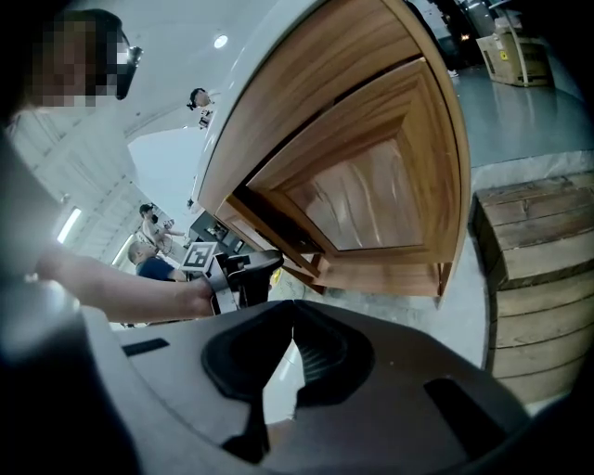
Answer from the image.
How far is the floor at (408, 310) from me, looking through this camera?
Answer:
17.0 in.
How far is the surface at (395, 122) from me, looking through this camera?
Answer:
3.3 in.
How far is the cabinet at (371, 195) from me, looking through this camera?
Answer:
6.3 in.
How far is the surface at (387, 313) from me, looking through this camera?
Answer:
19.1 in.
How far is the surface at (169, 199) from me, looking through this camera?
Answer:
94.7 in.
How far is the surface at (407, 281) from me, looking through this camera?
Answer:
15.7 in.
